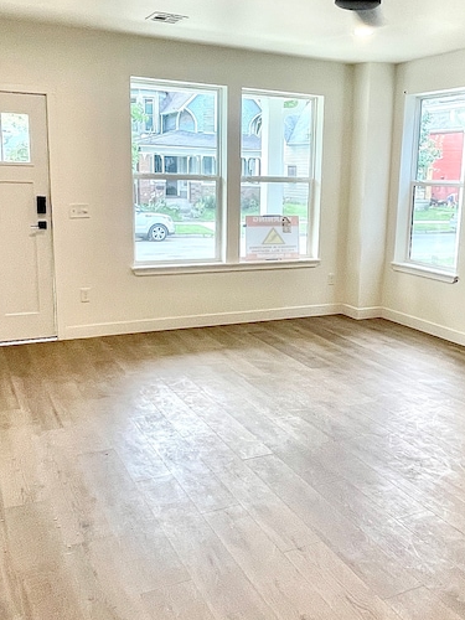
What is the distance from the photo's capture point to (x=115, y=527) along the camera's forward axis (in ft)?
8.52

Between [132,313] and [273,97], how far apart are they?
96.2 inches

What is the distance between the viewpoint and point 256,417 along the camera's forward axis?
12.3 feet

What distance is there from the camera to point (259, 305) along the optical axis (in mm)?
6150

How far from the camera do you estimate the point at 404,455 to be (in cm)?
324

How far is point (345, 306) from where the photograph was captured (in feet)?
21.3

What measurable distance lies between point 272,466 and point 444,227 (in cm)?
343

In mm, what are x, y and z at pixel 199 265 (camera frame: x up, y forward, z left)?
(410, 5766, 299)

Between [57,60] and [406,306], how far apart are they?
12.6ft

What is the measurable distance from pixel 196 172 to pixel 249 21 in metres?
1.54

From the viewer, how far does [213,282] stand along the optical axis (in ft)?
19.3

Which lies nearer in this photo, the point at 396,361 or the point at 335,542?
the point at 335,542

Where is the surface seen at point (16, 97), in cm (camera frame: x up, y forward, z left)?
(165, 492, 166)

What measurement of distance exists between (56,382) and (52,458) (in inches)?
46.9

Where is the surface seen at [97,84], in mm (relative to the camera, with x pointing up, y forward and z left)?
(1841, 5137, 1092)

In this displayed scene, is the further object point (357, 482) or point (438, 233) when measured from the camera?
point (438, 233)

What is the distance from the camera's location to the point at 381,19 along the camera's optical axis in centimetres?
322

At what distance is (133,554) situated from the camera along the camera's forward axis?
2.41 metres

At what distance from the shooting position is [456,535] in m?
2.49

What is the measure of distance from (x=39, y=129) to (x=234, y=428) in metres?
2.99

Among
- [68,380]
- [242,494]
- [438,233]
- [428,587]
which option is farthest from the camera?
[438,233]

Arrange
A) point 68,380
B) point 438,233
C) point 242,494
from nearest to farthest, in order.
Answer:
point 242,494 → point 68,380 → point 438,233

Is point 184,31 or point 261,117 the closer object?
point 184,31
